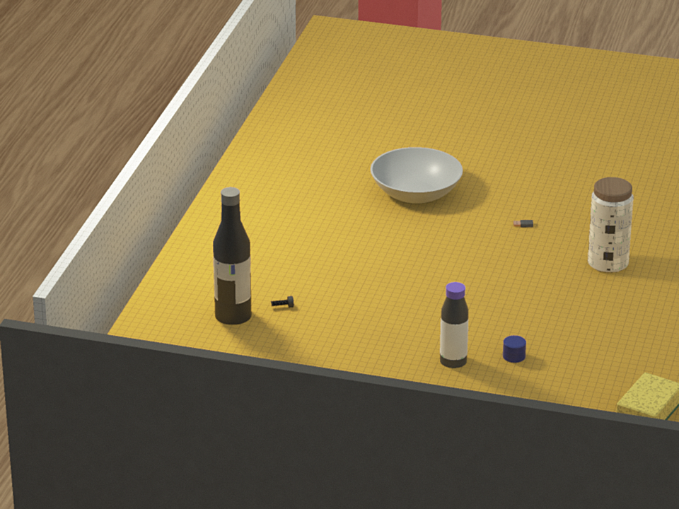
Operator: distance from camera to the surface at (431, 226)? (Unit: cm) Roughly is fine.
Robot: That's 430 centimetres.
Operator: Any idea how far the jar at (610, 225) is from the cylinder at (514, 348)? (Unit: cm) Roughly is fine.
Robot: Estimated: 32 centimetres.
Operator: distance from camera to the sponge at (651, 398)? (Unit: cm) Roughly is fine.
Robot: It's about 379 centimetres away.
Operator: Can you see whether the surface at (218, 161) or the bottle at (454, 327) is farther from the camera?
Robot: Looks like the surface at (218, 161).
Operator: Measure the sponge at (651, 398) to the bottle at (454, 327), straight line. (Unit: cm) Roughly is fine.
Robot: Approximately 33 centimetres.
